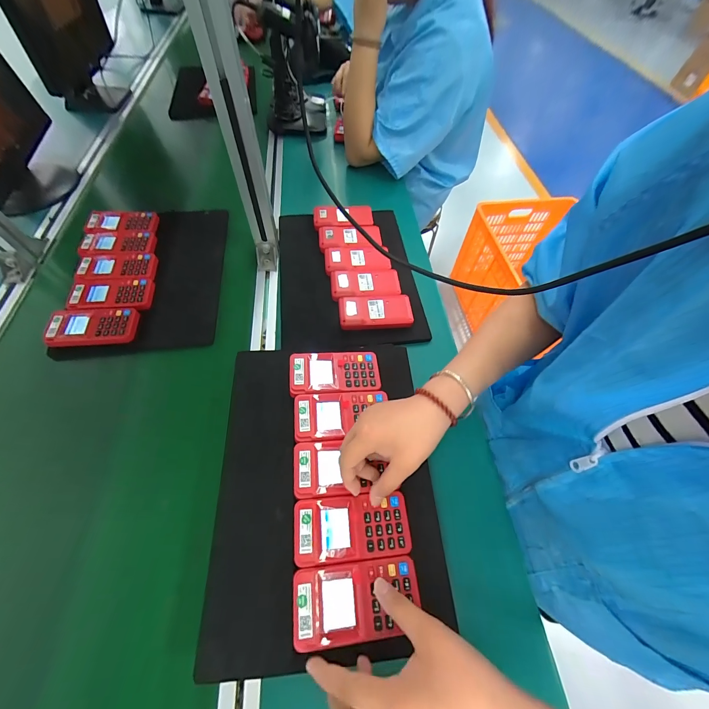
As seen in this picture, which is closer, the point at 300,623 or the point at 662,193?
the point at 662,193

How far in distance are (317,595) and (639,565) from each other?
26.0 cm

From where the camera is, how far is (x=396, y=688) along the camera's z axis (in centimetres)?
22.7

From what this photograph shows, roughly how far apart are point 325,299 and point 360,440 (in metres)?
0.323

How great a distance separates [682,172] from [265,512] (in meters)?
0.443

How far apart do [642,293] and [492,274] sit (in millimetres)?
1087

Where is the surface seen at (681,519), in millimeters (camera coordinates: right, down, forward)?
(206, 104, 195)

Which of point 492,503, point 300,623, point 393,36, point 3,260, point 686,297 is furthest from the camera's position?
point 393,36

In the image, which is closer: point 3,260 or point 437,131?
point 3,260

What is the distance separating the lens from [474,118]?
70.7cm

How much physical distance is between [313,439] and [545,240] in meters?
0.334

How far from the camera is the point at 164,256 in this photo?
1.890 ft

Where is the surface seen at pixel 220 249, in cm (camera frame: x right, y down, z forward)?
(-24.9, -19.6, 57.8)

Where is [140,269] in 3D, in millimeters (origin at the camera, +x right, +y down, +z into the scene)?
(-378, -151, 549)

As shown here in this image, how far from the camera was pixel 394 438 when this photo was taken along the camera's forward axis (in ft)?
1.024

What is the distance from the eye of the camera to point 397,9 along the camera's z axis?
1.929 ft

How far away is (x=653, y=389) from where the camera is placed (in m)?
0.190

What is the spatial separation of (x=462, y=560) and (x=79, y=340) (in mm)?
632

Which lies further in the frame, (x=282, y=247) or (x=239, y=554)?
(x=282, y=247)

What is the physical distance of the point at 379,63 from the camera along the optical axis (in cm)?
65.4

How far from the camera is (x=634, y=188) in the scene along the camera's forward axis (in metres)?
0.199

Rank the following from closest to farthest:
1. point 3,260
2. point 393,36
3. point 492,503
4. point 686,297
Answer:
point 686,297 < point 492,503 < point 3,260 < point 393,36

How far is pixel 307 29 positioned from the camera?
72.8 centimetres
